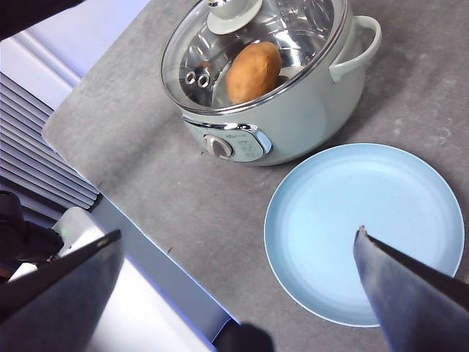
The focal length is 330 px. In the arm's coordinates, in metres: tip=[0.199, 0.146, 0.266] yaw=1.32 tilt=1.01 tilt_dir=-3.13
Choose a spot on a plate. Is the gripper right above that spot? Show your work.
Plate: pixel (375, 186)
Going straight down, the gripper lands at: (334, 335)
Gap right in the picture ≈ 0.072 m
Gap up in the picture ≈ 0.151 m
Picture right, in the arm's axes = (cos(yaw), sin(yaw)) = (cos(1.32), sin(1.32)) = (0.248, 0.969)
Picture up, in the arm's axes = (-sin(yaw), cos(yaw)) = (-0.969, 0.248)
Move = gap right × picture right + gap up × picture up = 0.072 × (0.248, 0.969) + 0.151 × (-0.969, 0.248) = (-0.128, 0.107) m
Target = tip + move = (0.199, 0.146) + (-0.128, 0.107) = (0.071, 0.253) m
Length of the move = √((-0.128)² + 0.107²) = 0.167 m
Lined up (within 0.02 m)? 0.167 ≥ 0.02, so no
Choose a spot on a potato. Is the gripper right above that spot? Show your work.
Potato: pixel (253, 72)
Going straight down, the gripper lands at: (334, 335)
Gap right in the picture ≈ -0.041 m
Gap up in the picture ≈ 0.284 m
Picture right, in the arm's axes = (cos(yaw), sin(yaw)) = (cos(1.32), sin(1.32)) = (0.248, 0.969)
Picture up, in the arm's axes = (-sin(yaw), cos(yaw)) = (-0.969, 0.248)
Move = gap right × picture right + gap up × picture up = -0.041 × (0.248, 0.969) + 0.284 × (-0.969, 0.248) = (-0.285, 0.031) m
Target = tip + move = (0.199, 0.146) + (-0.285, 0.031) = (-0.086, 0.177) m
Length of the move = √((-0.285)² + 0.031²) = 0.287 m
Lined up (within 0.02 m)? 0.287 ≥ 0.02, so no
